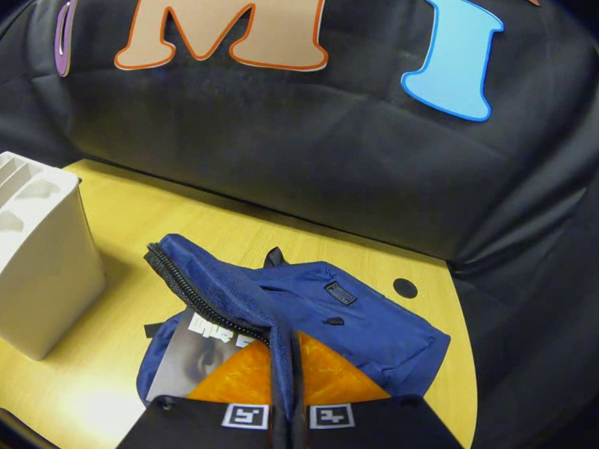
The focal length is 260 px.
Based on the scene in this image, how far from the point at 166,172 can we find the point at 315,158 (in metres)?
0.33

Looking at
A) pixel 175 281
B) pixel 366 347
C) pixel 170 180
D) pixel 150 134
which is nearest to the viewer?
pixel 175 281

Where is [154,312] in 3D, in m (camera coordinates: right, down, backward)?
(-0.191, 0.133, -0.284)

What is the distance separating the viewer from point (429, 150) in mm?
376

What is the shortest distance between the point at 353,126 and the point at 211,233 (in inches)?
12.89

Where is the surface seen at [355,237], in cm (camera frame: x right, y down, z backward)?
(12.3, 3.2, -55.8)

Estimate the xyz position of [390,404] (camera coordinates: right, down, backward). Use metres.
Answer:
(0.032, 0.069, -0.063)

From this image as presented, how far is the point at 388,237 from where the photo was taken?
1.699ft

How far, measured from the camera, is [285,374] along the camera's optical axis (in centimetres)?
9.2

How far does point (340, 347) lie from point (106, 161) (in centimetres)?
77.7

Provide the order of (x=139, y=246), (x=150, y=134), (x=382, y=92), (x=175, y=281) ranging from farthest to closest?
(x=150, y=134) → (x=139, y=246) → (x=382, y=92) → (x=175, y=281)

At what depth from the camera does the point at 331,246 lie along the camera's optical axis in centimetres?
50.7

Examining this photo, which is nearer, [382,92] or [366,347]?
[366,347]

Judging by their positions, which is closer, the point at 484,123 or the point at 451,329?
the point at 484,123

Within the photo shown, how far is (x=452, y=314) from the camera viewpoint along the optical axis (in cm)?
40.4

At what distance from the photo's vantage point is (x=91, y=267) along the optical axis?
25.7cm

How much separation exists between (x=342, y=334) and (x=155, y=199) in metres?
0.48

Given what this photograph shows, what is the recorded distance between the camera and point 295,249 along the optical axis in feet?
1.56

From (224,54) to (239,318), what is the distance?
1.343ft

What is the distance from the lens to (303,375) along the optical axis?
0.09m

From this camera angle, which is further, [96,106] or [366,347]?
[96,106]

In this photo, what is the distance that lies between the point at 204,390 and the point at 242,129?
0.42 m

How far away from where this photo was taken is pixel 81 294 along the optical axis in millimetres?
237
